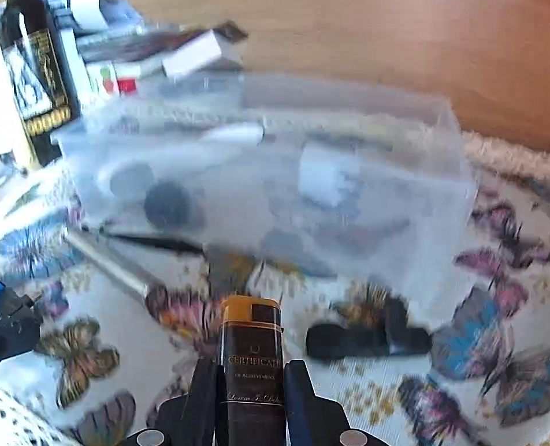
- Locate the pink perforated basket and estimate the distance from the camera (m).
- The camera can't see the pink perforated basket from here.
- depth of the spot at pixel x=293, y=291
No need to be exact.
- 0.19 m
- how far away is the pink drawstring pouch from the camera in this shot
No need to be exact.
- I don't see any pink drawstring pouch in this image.
